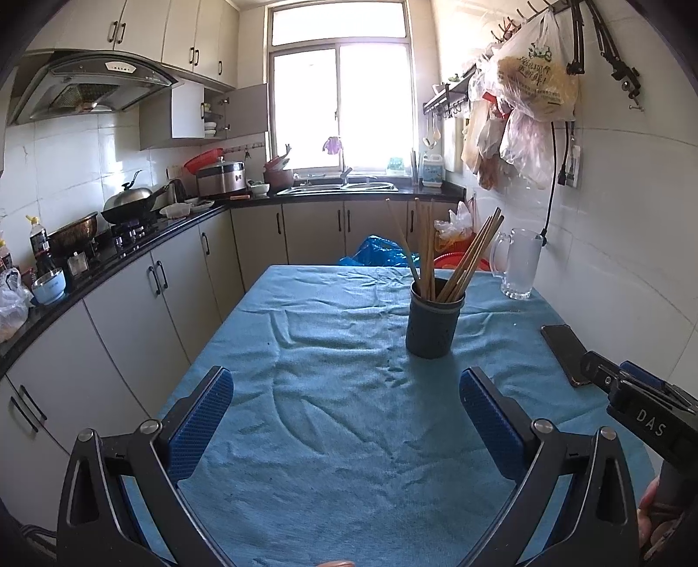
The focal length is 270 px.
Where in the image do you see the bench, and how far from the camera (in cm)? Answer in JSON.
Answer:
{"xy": [306, 349], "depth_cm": 41.6}

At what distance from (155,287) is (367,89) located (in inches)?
77.57

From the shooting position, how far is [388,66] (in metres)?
1.54

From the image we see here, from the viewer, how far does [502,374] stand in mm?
346

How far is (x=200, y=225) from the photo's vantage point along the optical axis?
123.2 cm

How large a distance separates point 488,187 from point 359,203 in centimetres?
73.2

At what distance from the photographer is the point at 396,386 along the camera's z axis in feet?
1.13

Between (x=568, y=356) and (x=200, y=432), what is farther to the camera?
(x=568, y=356)

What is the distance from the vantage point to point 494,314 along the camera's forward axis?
0.49 m

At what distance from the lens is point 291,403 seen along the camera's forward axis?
12.59 inches

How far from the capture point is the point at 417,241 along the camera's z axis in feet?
5.09

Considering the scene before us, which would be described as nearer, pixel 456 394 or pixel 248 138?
pixel 456 394

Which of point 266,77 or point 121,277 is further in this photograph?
point 266,77

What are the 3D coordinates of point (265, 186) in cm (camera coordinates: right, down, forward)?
(-54.0, -70.1, 164.3)

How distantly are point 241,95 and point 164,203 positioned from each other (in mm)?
1060

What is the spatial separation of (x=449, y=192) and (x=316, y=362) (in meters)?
1.45

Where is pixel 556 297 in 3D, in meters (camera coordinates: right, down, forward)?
(0.622, 0.019, 0.619)

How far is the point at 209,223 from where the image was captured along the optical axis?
1319mm
